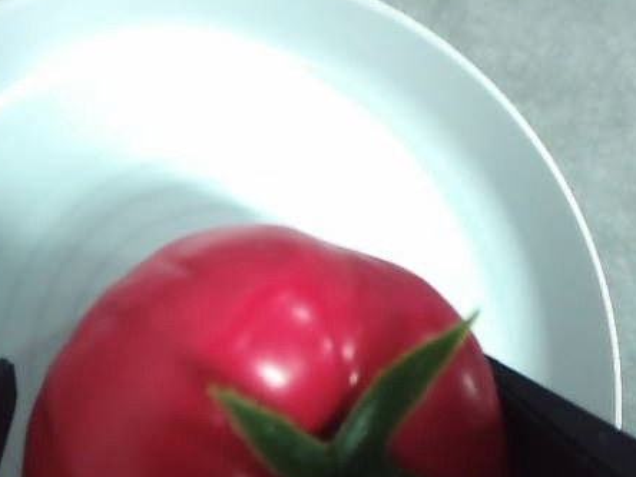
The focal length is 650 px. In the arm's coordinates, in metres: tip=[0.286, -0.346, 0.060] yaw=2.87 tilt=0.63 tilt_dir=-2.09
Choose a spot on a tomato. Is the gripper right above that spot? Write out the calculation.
Tomato: at (138, 473)
Going straight down, the gripper lands at: (247, 373)
Error right in the picture ≈ -0.021 m
Error up in the picture ≈ -0.012 m
Picture right, in the arm's axes = (cos(yaw), sin(yaw)) = (cos(2.87), sin(2.87)) = (-0.963, 0.268)
Picture up, in the arm's axes = (-sin(yaw), cos(yaw)) = (-0.268, -0.963)
Move = error right · picture right + error up · picture up = -0.021 · (-0.963, 0.268) + (-0.012) · (-0.268, -0.963) = (0.023, 0.006) m
Target = tip + move = (0.286, -0.346) + (0.023, 0.006) = (0.309, -0.340) m
Distance to move = √(0.023² + 0.006²) = 0.024 m
Lined up (within 0.02 m)? 0.024 ≥ 0.02, so no
